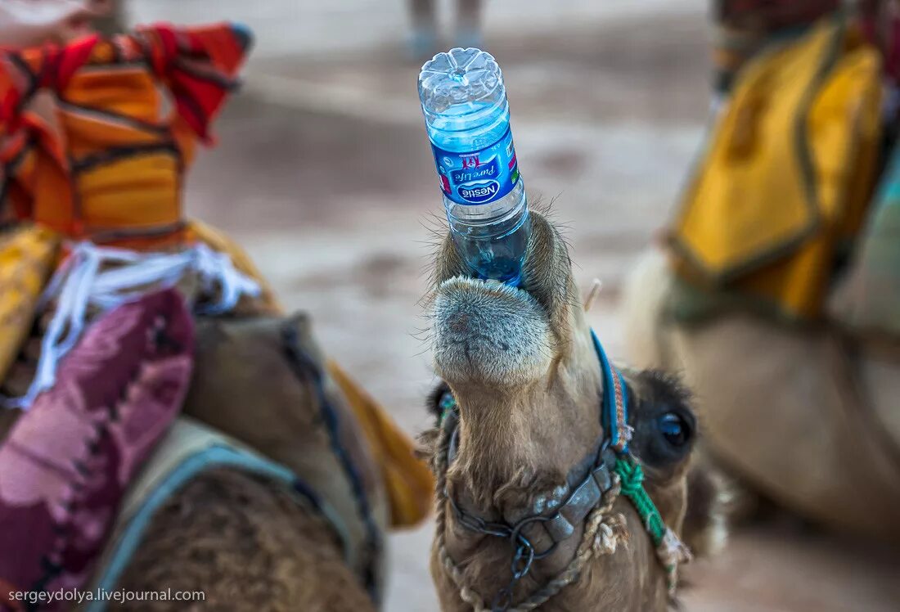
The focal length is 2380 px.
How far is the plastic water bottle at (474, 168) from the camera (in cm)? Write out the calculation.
Opposite edges: (453, 48), (500, 282)
Actual size: about 17.8 cm
Size in the image = sqrt((500 - 453)^2 + (282 - 48)^2) = 239 px
Distance = focal length * actual size / size in the image = 2380 * 17.8 / 239 = 177.3 cm
